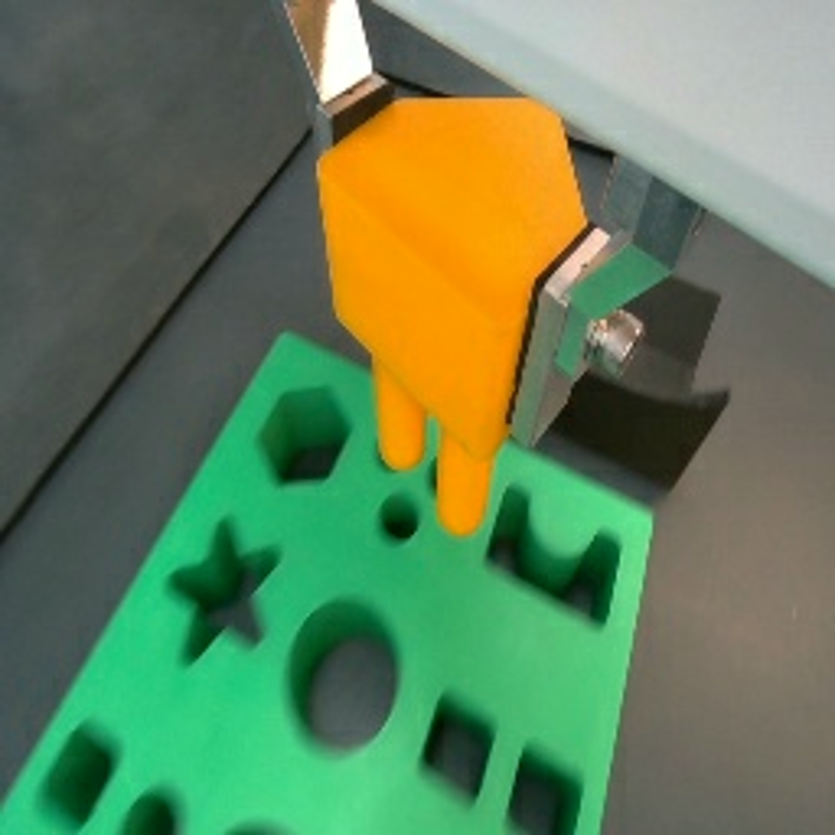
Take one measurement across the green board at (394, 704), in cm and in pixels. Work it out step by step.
Physical span ~ 22.9 cm
Endpoints: (139, 580), (602, 806)
Span in pixels = sqrt((602 - 139)**2 + (806 - 580)**2) = 515 px
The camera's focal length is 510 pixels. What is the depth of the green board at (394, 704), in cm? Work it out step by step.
Distance = focal length * physical span / span in pixels = 510 * 22.9 / 515 = 22.7 cm
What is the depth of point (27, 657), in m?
0.291
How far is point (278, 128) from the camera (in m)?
0.453
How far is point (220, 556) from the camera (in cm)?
27.5
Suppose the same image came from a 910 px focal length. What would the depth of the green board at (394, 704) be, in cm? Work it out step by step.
Distance = focal length * physical span / span in pixels = 910 * 22.9 / 515 = 40.5 cm
